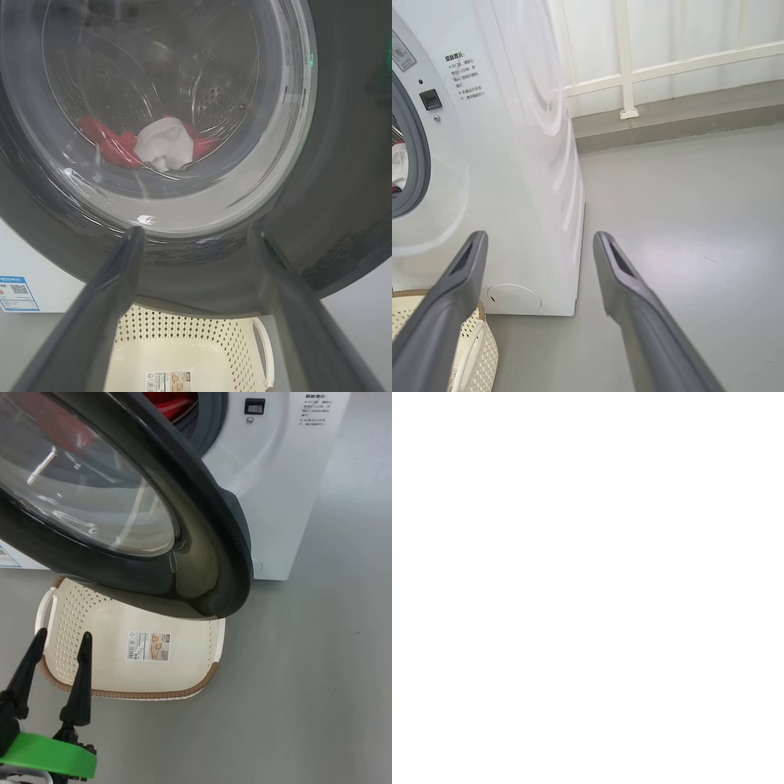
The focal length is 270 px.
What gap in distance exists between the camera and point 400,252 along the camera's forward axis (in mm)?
436

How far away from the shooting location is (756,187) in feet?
2.69

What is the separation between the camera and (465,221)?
0.38 meters

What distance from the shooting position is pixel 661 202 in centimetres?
82.5

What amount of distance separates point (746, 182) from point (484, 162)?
30.16 inches

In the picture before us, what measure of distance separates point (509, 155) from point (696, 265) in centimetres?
49.0

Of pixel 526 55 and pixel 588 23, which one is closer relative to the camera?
pixel 526 55

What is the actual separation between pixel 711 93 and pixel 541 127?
1070 mm

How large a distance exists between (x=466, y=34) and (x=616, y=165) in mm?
835

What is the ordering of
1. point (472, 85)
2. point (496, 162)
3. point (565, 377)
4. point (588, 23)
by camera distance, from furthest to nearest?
point (588, 23) > point (565, 377) > point (496, 162) > point (472, 85)

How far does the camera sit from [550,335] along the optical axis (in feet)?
1.69

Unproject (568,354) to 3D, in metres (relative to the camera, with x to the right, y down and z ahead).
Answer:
(-0.035, 0.297, 0.482)

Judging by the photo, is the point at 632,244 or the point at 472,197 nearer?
the point at 472,197

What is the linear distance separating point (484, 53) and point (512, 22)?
0.347ft

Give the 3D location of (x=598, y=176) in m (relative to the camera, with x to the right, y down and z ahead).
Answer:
(0.030, -0.069, 1.009)

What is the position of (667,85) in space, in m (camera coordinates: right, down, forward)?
(0.326, -0.471, 1.280)

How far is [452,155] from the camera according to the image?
336mm

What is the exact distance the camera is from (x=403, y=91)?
0.959 feet

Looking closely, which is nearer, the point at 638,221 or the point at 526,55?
the point at 526,55

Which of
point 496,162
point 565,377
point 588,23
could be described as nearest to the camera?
point 496,162

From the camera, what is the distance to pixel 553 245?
421 mm

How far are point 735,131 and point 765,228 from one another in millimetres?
530

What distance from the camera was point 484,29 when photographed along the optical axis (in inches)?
9.89
